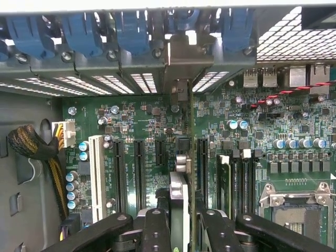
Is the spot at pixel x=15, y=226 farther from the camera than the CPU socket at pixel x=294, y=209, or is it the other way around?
The CPU socket at pixel x=294, y=209
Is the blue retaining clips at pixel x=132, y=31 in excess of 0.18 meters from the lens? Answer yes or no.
No
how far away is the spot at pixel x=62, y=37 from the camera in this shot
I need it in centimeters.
8.9 centimeters
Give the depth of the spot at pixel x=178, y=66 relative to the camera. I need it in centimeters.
9.8 centimeters
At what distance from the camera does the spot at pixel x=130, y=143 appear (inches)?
8.0 inches
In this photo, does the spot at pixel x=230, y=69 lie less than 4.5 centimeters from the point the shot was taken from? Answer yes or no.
No
